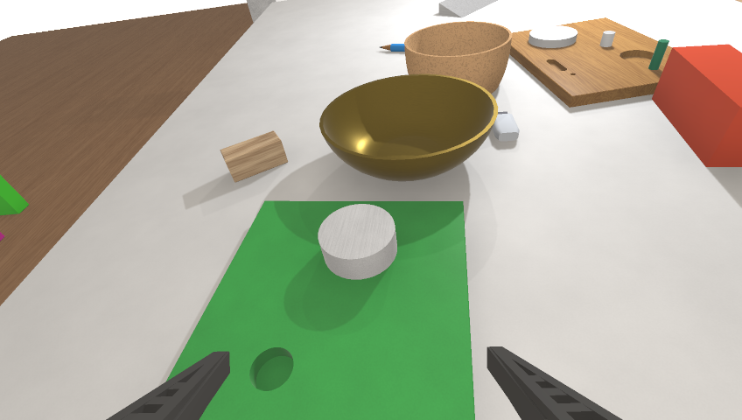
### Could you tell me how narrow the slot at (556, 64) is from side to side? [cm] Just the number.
1

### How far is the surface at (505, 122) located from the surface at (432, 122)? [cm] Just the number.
6

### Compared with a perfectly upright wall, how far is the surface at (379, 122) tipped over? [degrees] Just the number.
48

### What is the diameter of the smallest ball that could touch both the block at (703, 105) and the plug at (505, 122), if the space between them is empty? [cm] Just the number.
12

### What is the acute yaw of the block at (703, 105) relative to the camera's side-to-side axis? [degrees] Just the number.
79

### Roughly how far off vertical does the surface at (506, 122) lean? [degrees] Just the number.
90

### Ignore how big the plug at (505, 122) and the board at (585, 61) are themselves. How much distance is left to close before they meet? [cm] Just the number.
6

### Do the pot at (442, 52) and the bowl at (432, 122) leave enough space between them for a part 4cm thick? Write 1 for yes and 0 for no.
0

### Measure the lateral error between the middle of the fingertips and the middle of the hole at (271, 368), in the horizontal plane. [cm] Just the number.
6

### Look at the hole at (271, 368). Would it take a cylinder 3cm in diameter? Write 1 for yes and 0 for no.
0

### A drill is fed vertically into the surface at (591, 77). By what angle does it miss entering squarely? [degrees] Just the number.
0

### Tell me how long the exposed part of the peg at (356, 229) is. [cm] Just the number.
2

